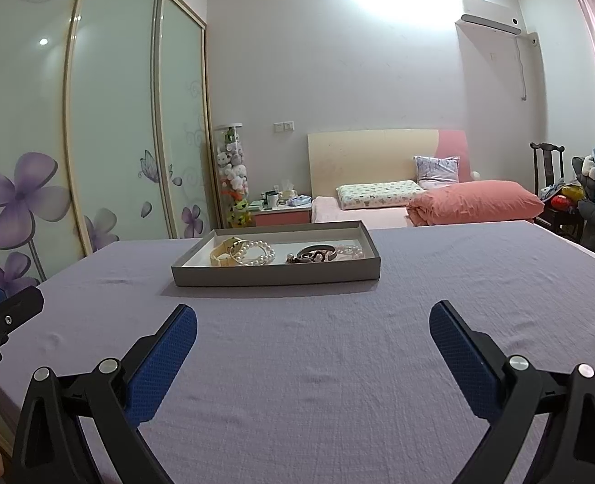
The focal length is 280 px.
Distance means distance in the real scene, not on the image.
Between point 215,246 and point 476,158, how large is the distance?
258.5 cm

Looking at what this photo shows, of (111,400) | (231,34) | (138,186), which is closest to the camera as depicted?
(111,400)

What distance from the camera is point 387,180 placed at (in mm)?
2283

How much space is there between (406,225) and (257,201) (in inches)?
51.03

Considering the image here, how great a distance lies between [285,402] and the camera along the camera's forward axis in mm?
208

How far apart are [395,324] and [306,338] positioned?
0.327 feet

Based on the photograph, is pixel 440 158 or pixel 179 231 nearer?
pixel 179 231

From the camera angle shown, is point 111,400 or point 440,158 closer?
point 111,400

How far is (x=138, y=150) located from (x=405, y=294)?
157.2cm

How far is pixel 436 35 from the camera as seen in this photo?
1867 millimetres

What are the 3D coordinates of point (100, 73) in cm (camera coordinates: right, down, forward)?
(-98.0, -78.4, 92.6)

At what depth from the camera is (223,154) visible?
219.3 cm

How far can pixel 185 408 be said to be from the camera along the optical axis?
0.656 feet

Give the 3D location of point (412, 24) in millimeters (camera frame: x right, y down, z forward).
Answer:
(1041, -2000, 1862)

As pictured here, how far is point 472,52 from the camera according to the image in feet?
6.127

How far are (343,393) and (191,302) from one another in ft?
0.849

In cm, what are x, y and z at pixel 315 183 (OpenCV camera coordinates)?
(15.1, -49.6, 234.6)

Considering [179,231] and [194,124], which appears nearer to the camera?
[179,231]

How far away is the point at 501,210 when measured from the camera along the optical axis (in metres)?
1.117

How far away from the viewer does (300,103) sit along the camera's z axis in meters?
2.212

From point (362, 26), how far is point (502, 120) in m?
1.651

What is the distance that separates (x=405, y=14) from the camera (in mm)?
1830

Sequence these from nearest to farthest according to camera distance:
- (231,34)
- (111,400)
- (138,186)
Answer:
(111,400) < (138,186) < (231,34)
